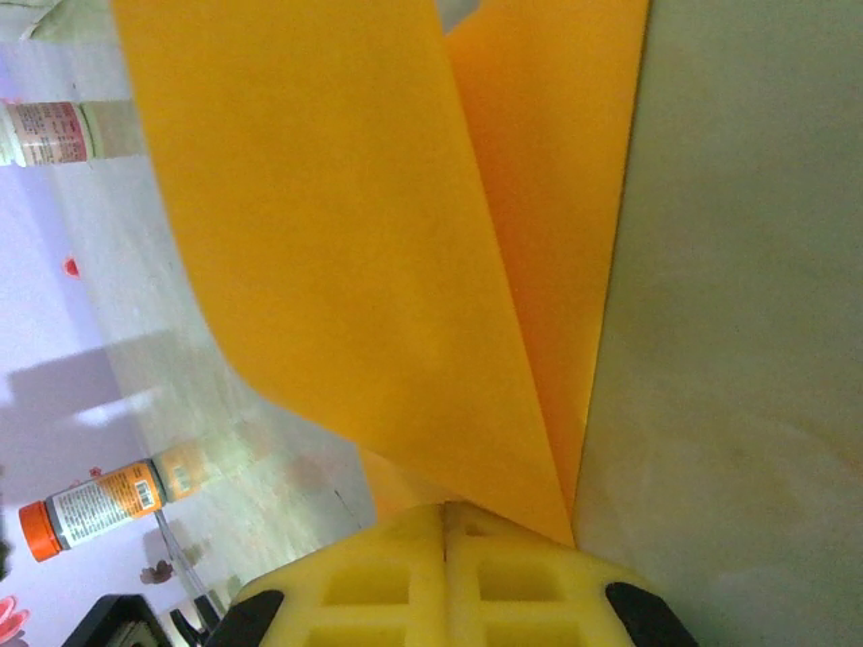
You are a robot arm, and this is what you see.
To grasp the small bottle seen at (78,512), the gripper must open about 1.9 in.
